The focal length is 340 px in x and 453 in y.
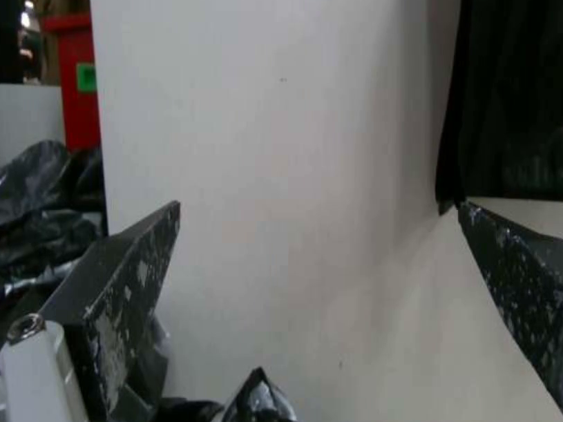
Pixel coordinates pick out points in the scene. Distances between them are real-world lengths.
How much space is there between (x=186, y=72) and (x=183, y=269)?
0.731 feet

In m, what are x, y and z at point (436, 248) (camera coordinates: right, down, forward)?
(0.222, 0.040, 0.479)

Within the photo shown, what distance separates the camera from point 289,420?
16.19 inches

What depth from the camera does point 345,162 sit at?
47.0 cm

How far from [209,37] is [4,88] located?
59.4 centimetres

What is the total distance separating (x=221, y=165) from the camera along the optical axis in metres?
0.494

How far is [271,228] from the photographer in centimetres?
50.0

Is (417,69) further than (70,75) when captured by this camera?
No

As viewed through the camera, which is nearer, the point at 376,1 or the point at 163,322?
the point at 376,1

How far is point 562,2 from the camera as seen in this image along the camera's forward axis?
0.350 metres

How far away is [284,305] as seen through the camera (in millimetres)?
520

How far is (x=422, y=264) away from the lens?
48.5 cm

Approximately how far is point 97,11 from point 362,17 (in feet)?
1.214

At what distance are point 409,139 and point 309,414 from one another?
1.165 feet

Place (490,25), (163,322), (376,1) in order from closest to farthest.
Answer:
1. (490,25)
2. (376,1)
3. (163,322)

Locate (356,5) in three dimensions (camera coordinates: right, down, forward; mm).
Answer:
(98, -199, 431)

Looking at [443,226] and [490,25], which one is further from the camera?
[443,226]

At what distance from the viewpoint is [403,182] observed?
46.8 centimetres

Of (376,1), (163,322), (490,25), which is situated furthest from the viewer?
(163,322)

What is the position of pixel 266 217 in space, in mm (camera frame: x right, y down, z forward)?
(-22, 7, 499)

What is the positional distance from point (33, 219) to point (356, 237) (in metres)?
0.482

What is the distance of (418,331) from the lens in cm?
50.3

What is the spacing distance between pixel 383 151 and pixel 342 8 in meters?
0.151
